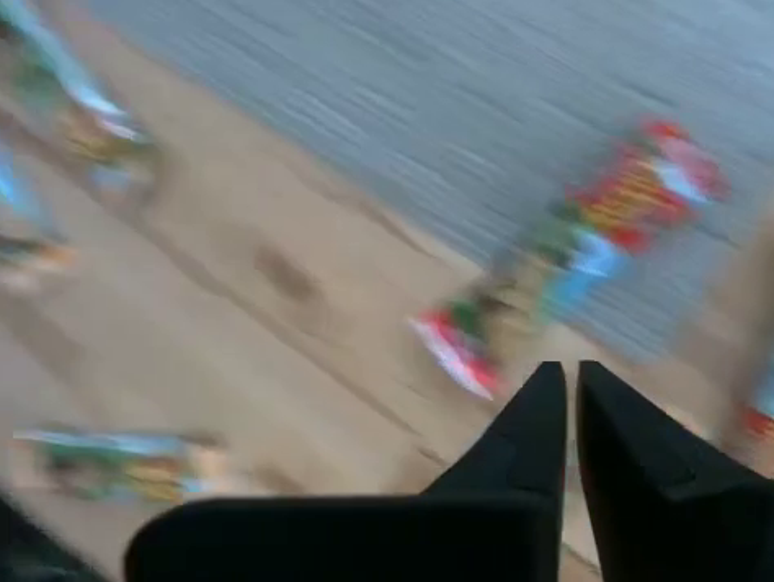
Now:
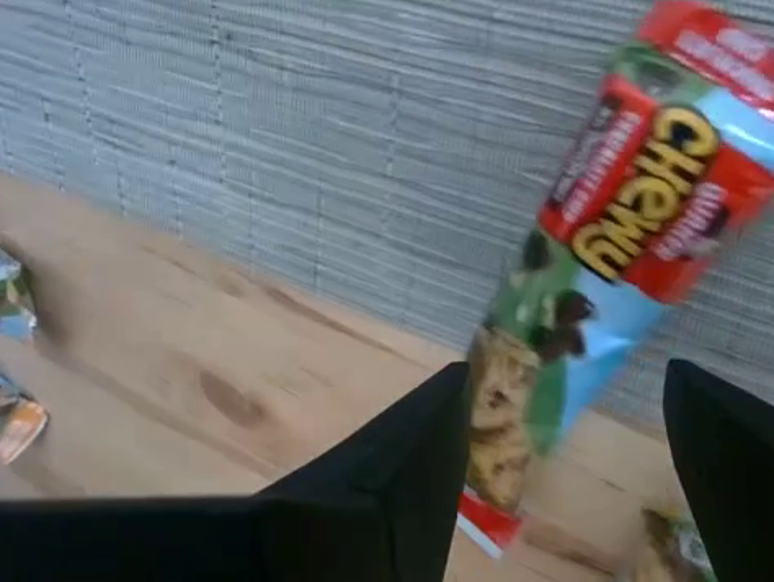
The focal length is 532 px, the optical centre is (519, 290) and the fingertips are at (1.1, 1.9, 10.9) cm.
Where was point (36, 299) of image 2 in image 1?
[157, 168]
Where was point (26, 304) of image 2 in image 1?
[139, 165]
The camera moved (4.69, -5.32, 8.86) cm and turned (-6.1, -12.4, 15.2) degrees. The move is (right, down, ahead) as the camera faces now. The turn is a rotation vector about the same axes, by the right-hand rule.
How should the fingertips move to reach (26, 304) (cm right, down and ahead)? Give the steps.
In image 1: (139, 165)
Lens distortion: small
Corrected for the turn = (139, 165) rotated by (6.1, 12.4, -15.2) degrees = (262, 204)
Shift in x = 262 - 26 = 236 px
Pixels from centre = 262 - 519 = -257 px
Depth = (focal length * move right - pixels from centre * move ahead) / shift = (532 * 4.69 - (-257) * 8.86) / 236 = (2495.08 - (-2277.02)) / 236 = 4772.1 / 236 = 20.2 cm
Right of the camera ~ -19.0 cm
Down from the camera ~ 0.5 cm
Offset = (right, down, depth) - fingertips = (-19.0, 0.5, 20.2) - (1.1, 1.9, 10.9) = (-20.1, -1.4, 9.3) cm
Is that point where the fingertips would close? no
